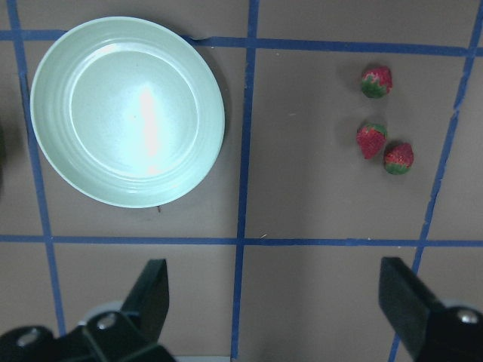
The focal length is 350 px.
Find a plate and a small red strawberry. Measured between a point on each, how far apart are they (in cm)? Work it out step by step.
Plate: pixel (128, 112), depth ~ 38.0 cm
Small red strawberry: pixel (371, 136), depth ~ 38.2 cm
Offset across the image ~ 26.4 cm
Depth offset = 38.2 - 38.0 = 0.2 cm
Straight-line distance = sqrt(offset across the image**2 + depth offset**2) = sqrt(26.4**2 + 0.2**2) = 26.4 cm
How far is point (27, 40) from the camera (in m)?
0.356
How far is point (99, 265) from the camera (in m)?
0.453
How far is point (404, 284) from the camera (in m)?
0.120
